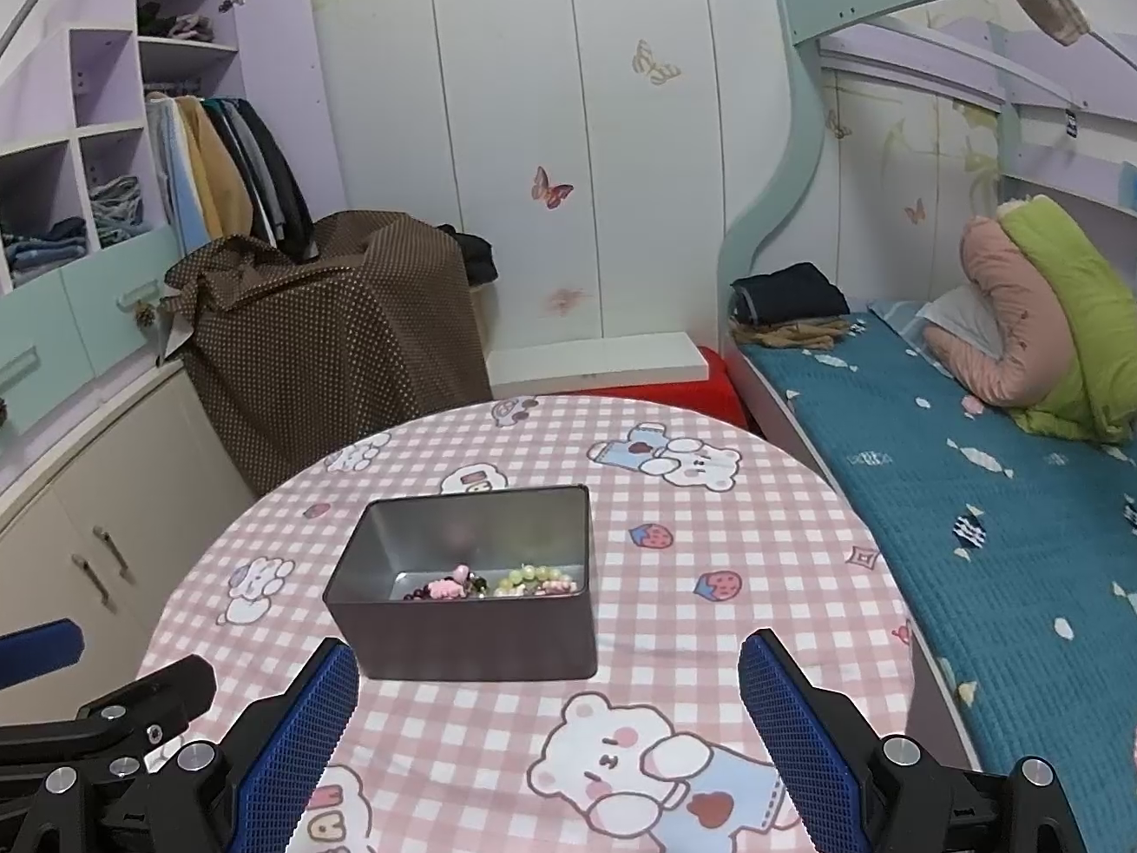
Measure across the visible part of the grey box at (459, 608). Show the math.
Actual size ≈ 11.4 cm
Endpoints: (454, 494), (463, 681)
Apparent size = sqrt((463 - 454)^2 + (681 - 494)^2) = 187 px
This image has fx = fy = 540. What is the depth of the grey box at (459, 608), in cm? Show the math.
Depth = focal length * actual size / apparent size = 540 * 11.4 / 187 = 32.9 cm
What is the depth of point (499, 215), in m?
1.451
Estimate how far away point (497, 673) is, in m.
0.290
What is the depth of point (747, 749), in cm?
23.7
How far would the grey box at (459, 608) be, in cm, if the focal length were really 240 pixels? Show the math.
Depth = focal length * actual size / apparent size = 240 * 11.4 / 187 = 14.6 cm
